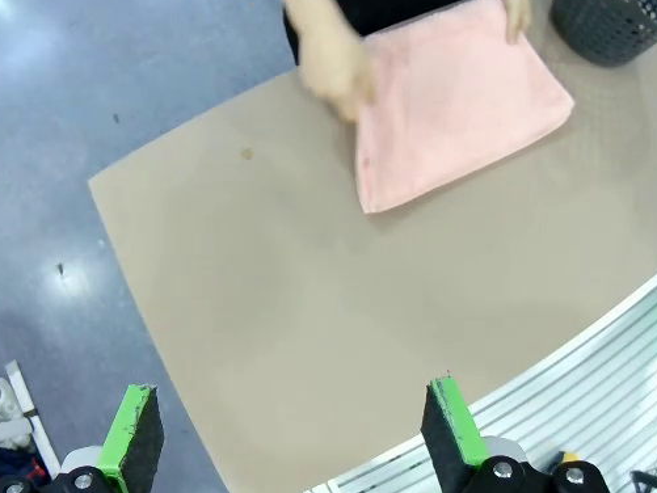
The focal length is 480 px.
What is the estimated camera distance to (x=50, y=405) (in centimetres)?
148.3

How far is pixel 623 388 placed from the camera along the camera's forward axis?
2.607ft

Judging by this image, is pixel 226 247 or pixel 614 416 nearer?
pixel 226 247

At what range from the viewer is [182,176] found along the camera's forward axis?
724 mm

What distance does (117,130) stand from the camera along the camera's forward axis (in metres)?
1.684

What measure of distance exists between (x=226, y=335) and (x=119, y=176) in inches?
12.46

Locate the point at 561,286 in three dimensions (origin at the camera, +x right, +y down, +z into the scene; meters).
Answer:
(0.370, 0.060, 0.690)

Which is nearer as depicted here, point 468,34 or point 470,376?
point 470,376

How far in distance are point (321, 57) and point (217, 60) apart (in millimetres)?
1321

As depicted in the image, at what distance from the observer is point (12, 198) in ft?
5.377

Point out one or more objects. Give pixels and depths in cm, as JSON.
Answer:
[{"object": "towel", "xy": [455, 101], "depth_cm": 71.6}]

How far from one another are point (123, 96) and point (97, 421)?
1253 mm

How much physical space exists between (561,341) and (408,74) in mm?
485

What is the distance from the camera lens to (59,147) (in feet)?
5.500

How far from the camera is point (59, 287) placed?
1.570 metres

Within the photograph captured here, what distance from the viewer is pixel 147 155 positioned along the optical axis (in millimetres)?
732

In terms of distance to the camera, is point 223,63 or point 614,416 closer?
point 614,416

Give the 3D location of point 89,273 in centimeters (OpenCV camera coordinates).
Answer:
(-86.5, 9.4, 157.9)
